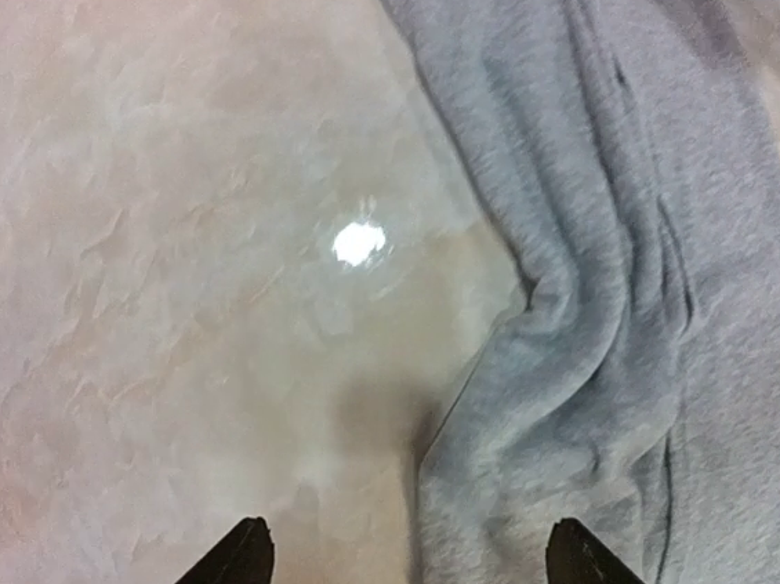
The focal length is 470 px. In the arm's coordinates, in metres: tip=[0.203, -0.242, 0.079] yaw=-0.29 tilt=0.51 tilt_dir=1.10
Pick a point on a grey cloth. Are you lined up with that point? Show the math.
Grey cloth: at (637, 407)
Where the gripper would land: (389, 458)
Offset right in the image ≈ 0.103 m
Offset up in the image ≈ 0.015 m
Image right, in the arm's axes = (cos(yaw), sin(yaw)) = (cos(-0.29), sin(-0.29)) = (0.958, -0.286)
Image up, in the arm's axes = (-sin(yaw), cos(yaw)) = (0.286, 0.958)
Move = offset right · image right + offset up · image up = 0.103 · (0.958, -0.286) + 0.015 · (0.286, 0.958) = (0.103, -0.015) m
Goal = tip + move = (0.203, -0.242) + (0.103, -0.015) = (0.306, -0.257) m
Distance to move = √(0.103² + (-0.015)²) = 0.104 m
Lined up (within 0.02 m)? 0.104 ≥ 0.02, so no
